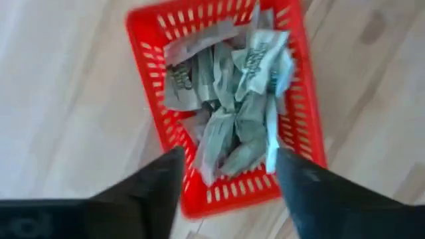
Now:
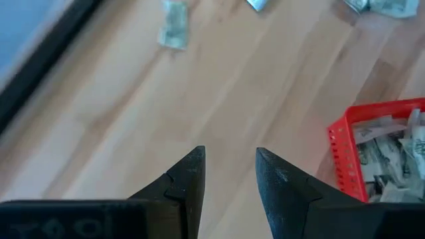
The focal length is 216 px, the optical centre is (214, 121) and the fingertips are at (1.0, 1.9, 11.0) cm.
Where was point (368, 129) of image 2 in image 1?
[197, 41]
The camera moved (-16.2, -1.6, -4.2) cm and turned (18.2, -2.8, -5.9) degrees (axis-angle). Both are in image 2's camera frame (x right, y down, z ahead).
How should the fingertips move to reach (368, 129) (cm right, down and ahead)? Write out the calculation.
Same point in image 1: (197, 41)
Lens distortion: small
With the camera's turn undone = (197, 41) rotated by (-18.2, 2.8, 5.9) degrees = (213, 112)
Disparity in x = 213 - 368 = -155 px
Pixels from centre = 213 - 214 = -1 px
Depth = (focal length * move right - pixels from centre * move ahead) / disparity = (216 * (-16.2) - (-1) * (-4.2)) / (-155) = (-3499.2 - 4.2) / (-155) = -3503.4 / (-155) = 22.6 cm
Right of the camera ~ 16.3 cm
Down from the camera ~ 0.8 cm
Offset = (right, down, depth) - fingertips = (16.3, 0.8, 22.6) - (1.0, 1.9, 11.0) = (15.3, -1.1, 11.6) cm
Would the fingertips close on that exact spot? no
